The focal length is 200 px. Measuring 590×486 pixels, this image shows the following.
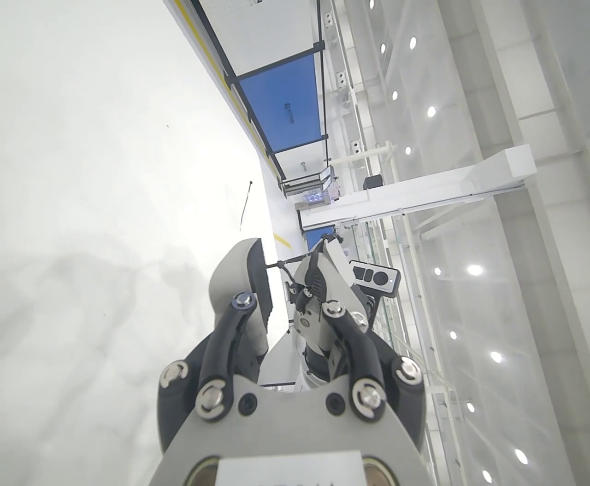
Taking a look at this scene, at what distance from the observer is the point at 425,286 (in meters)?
4.039

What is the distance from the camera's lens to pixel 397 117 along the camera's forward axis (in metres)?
3.949

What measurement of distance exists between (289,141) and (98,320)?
2.556 metres

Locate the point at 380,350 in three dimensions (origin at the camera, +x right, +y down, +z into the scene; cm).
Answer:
(3.4, 3.8, 7.5)

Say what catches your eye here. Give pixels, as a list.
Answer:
- tie (291, 262)

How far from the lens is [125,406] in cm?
15.8

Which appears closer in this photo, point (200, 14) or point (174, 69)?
point (174, 69)

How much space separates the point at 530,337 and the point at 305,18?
404.3 centimetres

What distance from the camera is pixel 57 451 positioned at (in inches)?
4.69

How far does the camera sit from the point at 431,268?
3.861 m

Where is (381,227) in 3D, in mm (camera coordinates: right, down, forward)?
(1980, -424, 4385)

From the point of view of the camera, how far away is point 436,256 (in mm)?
3714

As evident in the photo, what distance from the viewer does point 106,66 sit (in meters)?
0.188

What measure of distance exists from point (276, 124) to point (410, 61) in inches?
124.13

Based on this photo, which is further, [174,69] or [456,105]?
[456,105]

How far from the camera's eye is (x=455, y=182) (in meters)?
2.695

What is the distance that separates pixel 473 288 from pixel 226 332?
420.6 cm

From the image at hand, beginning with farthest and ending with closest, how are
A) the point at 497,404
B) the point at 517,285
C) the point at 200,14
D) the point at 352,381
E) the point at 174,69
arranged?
the point at 497,404 > the point at 517,285 > the point at 200,14 > the point at 174,69 > the point at 352,381
